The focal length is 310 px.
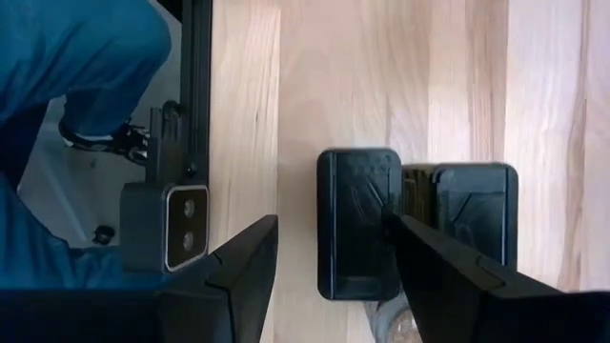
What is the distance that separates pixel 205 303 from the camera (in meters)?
0.05

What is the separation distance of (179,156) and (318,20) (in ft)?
0.39

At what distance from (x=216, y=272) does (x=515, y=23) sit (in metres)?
0.22

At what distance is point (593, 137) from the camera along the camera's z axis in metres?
0.19

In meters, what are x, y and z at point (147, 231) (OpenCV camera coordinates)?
(-0.077, 0.029, 0.150)

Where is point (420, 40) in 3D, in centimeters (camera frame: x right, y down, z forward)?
(7.1, -8.1, 19.1)

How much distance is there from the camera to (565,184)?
0.613 ft

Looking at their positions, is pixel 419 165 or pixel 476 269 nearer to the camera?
pixel 476 269

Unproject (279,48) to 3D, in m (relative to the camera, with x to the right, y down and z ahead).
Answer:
(-0.017, -0.079, 0.196)

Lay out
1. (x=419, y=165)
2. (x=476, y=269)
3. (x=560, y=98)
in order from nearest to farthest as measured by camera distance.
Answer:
(x=476, y=269), (x=419, y=165), (x=560, y=98)

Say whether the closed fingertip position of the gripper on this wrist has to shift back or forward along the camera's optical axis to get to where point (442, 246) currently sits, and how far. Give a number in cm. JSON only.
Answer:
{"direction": "back", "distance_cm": 3.0}

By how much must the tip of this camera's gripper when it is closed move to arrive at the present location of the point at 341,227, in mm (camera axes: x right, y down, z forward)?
(2, 2, 6)

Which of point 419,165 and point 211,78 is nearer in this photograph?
point 419,165

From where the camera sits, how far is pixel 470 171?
0.11 m

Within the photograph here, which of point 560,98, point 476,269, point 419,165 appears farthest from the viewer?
point 560,98

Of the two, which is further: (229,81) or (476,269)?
(229,81)

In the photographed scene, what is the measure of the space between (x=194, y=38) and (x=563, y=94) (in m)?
0.23

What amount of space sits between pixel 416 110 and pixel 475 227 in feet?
0.33

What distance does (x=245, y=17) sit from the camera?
19.7 cm

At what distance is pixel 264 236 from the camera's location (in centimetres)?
8.4

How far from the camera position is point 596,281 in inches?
7.33

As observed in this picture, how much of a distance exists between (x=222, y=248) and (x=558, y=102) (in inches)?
8.45

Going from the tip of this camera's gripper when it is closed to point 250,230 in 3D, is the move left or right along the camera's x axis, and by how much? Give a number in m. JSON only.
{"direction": "left", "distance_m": 0.027}

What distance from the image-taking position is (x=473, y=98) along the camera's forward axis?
19.0 cm

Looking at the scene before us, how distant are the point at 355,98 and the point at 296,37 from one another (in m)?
0.05

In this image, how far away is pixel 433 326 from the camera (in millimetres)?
80

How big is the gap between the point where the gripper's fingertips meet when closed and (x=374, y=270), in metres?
0.02
